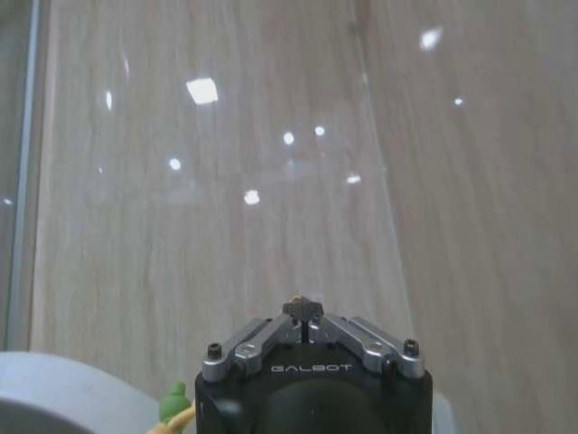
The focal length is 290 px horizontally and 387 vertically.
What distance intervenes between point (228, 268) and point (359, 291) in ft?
1.10

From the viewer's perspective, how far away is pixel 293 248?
746 millimetres

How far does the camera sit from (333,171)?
0.76m

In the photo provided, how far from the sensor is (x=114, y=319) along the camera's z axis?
0.79m

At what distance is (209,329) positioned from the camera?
75.1cm

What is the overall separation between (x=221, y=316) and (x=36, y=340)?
1.795ft

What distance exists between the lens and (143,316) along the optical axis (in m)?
0.77

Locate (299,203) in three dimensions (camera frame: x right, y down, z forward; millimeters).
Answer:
(21, -33, 762)

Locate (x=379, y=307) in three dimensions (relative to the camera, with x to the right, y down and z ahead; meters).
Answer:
(0.210, 0.155, 0.695)

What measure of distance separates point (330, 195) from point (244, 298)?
0.971ft

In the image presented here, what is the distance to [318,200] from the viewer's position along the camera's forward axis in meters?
0.76

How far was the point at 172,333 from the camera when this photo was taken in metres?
0.76

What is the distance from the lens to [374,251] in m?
0.71

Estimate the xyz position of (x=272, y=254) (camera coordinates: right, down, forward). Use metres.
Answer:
(-0.049, 0.064, 0.751)

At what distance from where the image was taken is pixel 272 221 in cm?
76.3
